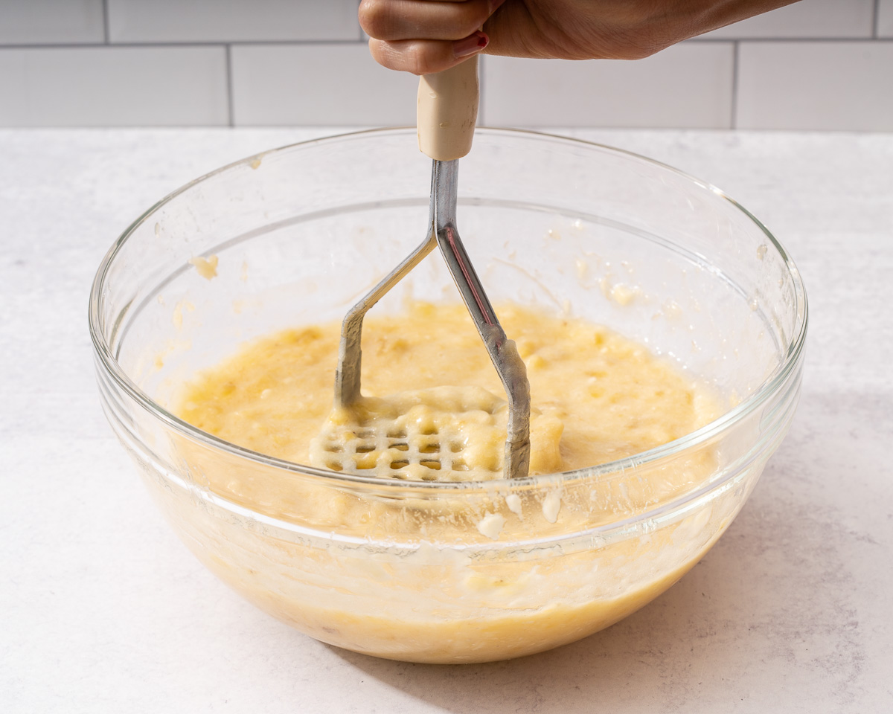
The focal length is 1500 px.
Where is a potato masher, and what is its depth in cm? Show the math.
Location: (443, 150)
Opposite edges: (423, 464), (455, 68)
Apparent size = sqrt((455 - 423)^2 + (464 - 68)^2) = 397 px
Real size: about 14.8 cm
Depth = focal length * real size / apparent size = 1500 * 14.8 / 397 = 55.9 cm
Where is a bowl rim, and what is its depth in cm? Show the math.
Location: (463, 486)
Opposite edges: (94, 341), (801, 357)
Apparent size = sqrt((801 - 94)^2 + (357 - 341)^2) = 707 px
Real size: about 24.4 cm
Depth = focal length * real size / apparent size = 1500 * 24.4 / 707 = 51.8 cm
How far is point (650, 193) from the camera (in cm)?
70.3
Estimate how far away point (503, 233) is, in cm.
76.8
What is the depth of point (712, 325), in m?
0.706
